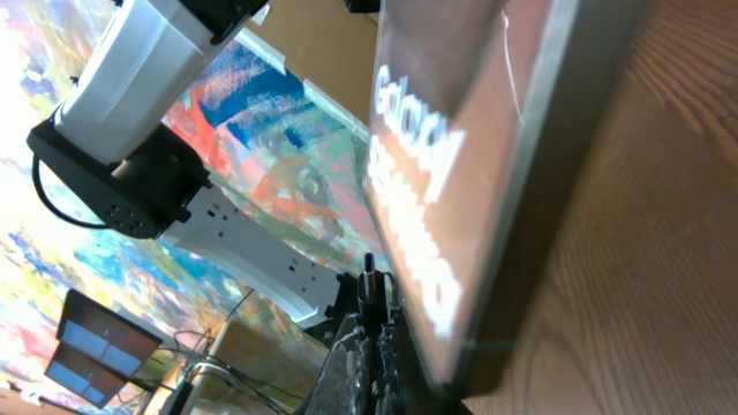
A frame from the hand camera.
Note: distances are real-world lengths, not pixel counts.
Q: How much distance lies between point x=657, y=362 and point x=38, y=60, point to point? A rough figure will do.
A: ~135 cm.
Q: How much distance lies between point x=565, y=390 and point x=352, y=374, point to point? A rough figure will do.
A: ~36 cm.
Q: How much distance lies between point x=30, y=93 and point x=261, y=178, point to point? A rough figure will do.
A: ~66 cm.
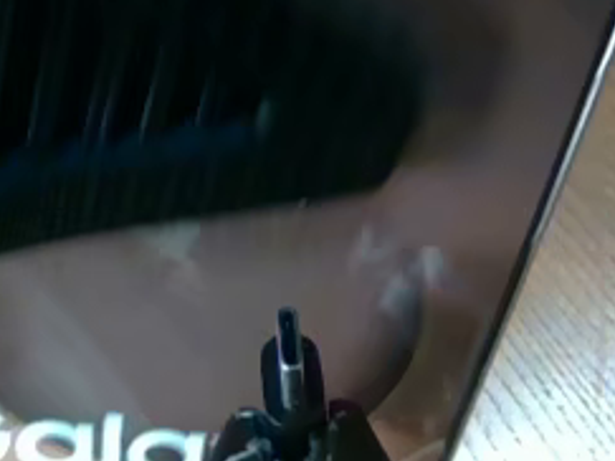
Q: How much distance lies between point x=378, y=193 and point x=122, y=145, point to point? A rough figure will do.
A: ~3 cm.
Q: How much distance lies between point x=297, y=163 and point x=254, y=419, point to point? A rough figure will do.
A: ~3 cm.
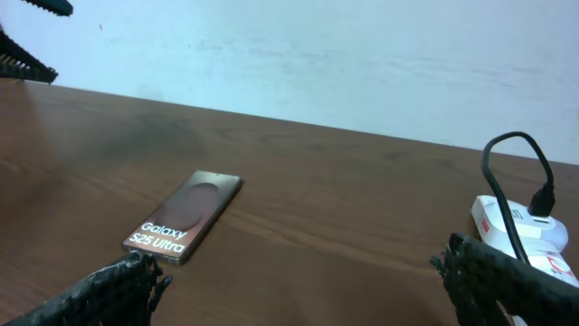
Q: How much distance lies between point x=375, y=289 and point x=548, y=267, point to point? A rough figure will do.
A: ~16 cm.
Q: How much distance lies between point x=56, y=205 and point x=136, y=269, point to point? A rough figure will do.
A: ~39 cm.
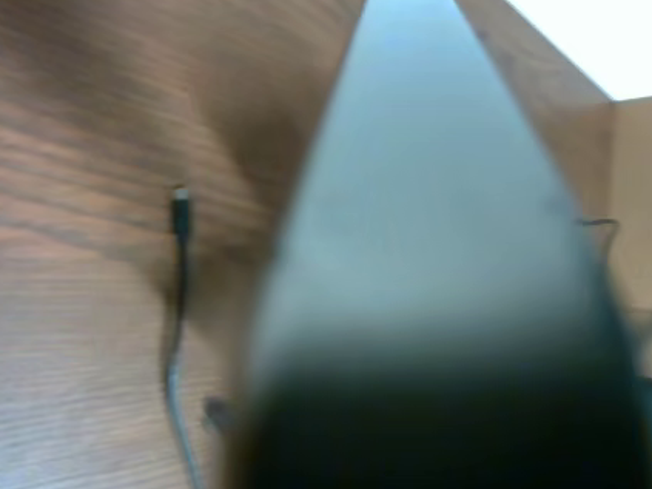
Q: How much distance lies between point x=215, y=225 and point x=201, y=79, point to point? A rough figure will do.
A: ~10 cm.
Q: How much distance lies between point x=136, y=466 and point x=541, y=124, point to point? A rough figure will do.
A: ~66 cm.
